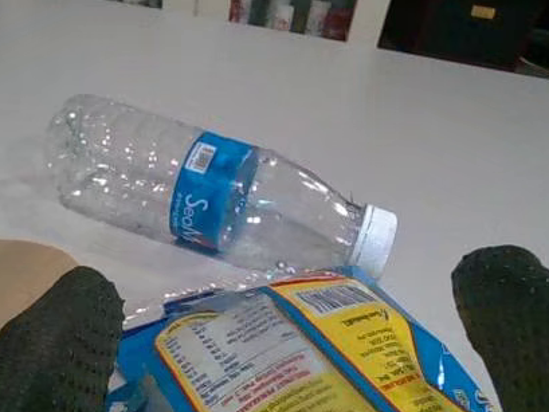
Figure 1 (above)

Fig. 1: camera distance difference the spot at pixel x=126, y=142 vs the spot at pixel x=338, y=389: 101 mm.
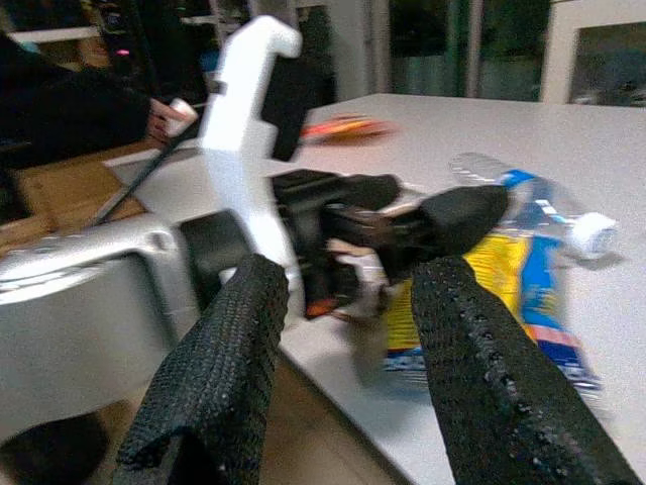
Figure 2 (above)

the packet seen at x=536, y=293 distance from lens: 238 mm.
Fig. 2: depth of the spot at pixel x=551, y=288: 243 mm.
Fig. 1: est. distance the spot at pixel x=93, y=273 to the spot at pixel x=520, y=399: 73 mm.
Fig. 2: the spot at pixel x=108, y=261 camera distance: 126 mm.
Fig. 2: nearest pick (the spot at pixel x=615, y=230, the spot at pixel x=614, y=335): The spot at pixel x=614, y=335.
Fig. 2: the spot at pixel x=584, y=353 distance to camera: 213 mm.
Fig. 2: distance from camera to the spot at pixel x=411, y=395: 206 mm.
